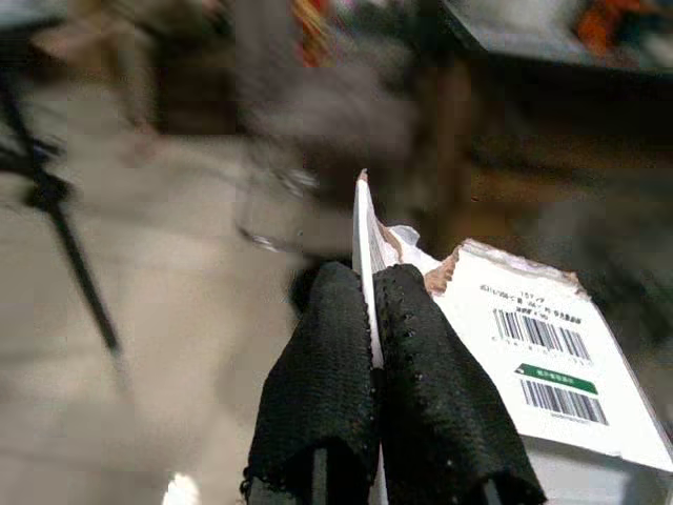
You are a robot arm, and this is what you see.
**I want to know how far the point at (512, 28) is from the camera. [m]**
Approximately 0.85 meters.

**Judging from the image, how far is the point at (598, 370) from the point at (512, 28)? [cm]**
~91 centimeters

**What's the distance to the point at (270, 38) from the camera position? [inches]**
38 inches.

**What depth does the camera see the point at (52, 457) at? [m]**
Somewhere near 0.82 meters.

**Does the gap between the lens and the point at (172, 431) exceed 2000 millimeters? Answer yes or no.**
No

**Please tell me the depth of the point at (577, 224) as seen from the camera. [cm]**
I'd say 89 centimeters.

